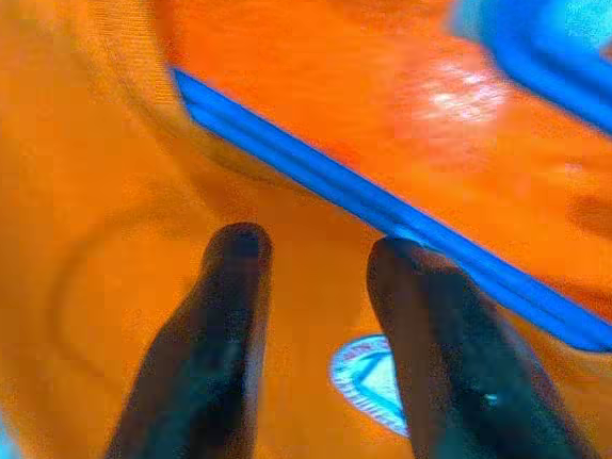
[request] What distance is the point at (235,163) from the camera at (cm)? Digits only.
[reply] 11.7
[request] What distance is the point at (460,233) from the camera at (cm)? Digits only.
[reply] 10.7
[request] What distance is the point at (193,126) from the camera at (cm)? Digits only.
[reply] 10.7
